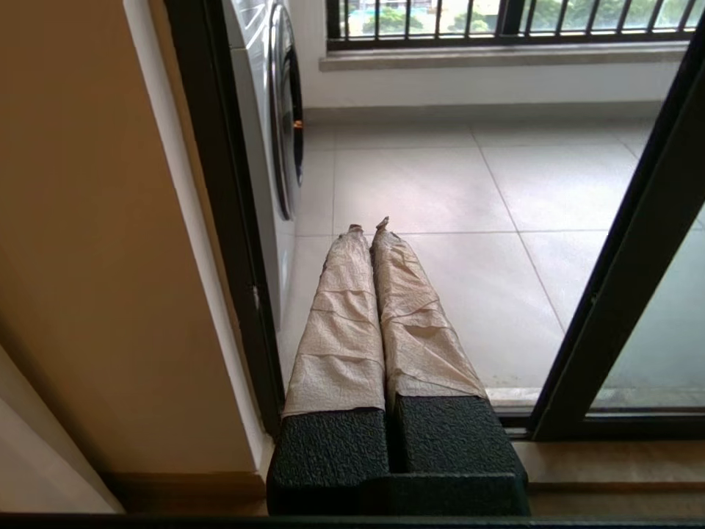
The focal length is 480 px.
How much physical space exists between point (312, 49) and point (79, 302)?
1817 millimetres

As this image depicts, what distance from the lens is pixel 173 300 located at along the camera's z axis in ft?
2.016

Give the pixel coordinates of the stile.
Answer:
[634, 257]

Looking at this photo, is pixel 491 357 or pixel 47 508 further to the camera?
pixel 491 357

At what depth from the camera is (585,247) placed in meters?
1.546

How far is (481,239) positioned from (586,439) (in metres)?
0.715

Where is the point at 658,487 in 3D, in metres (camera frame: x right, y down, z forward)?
(0.599, 0.439, 0.963)

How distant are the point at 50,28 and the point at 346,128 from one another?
73.28 inches

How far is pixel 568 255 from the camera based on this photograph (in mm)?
1522

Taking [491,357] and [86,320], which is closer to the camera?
[86,320]

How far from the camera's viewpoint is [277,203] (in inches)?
43.32

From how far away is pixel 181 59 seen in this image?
0.502 meters

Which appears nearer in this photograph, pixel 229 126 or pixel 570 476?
pixel 229 126

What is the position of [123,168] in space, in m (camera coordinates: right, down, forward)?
(-0.241, -0.101, 0.490)

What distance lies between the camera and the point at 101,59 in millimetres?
419

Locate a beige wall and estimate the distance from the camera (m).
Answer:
(40, 220), 0.533 m

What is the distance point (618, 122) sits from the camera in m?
2.178

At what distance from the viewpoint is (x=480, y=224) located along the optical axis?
5.408 feet

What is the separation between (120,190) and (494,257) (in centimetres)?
122.7
